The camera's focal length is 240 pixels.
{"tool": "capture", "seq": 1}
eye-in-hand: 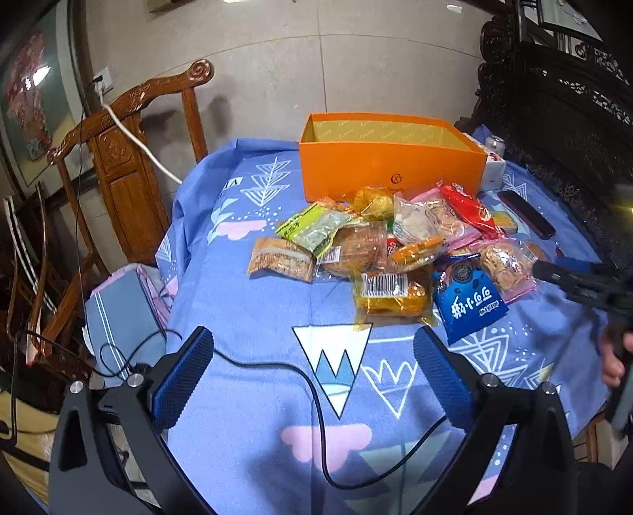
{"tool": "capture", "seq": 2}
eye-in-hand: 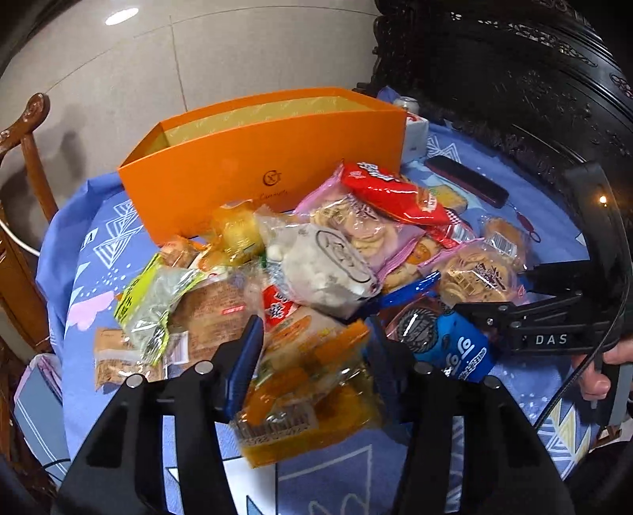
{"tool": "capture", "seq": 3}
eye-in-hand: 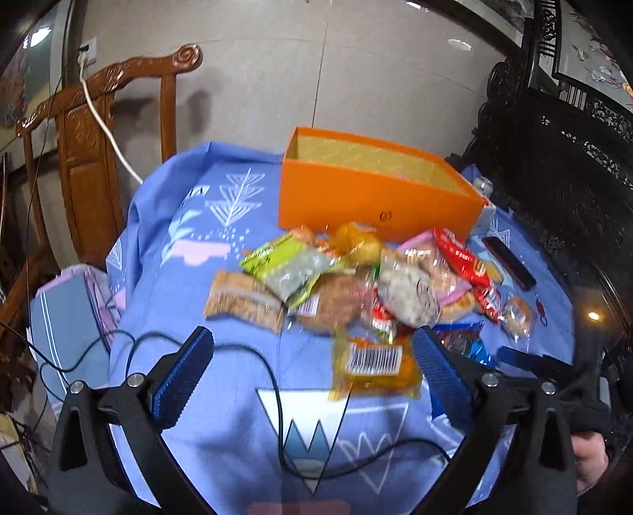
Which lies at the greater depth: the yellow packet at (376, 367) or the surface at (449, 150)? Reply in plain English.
It would be the surface at (449, 150).
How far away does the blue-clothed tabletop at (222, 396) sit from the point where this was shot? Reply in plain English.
About 19.0 cm.
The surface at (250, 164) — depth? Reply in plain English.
I'd say 54.9 cm.
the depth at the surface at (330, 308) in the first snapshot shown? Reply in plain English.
About 28.4 cm.
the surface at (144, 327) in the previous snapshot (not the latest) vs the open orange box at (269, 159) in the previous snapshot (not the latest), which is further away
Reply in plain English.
I'd go with the open orange box at (269, 159) in the previous snapshot (not the latest).
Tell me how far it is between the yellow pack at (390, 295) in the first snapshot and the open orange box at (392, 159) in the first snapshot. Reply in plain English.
About 23.7 cm, straight-line.
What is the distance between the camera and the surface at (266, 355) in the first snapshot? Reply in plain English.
Looks like 24.9 cm.
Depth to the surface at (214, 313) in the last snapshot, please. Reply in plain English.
Looks like 23.9 cm.
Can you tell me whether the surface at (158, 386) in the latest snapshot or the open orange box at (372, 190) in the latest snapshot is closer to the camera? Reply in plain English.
The surface at (158, 386) in the latest snapshot is closer.
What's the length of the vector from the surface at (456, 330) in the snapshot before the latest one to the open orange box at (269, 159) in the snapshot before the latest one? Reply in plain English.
~22.7 cm
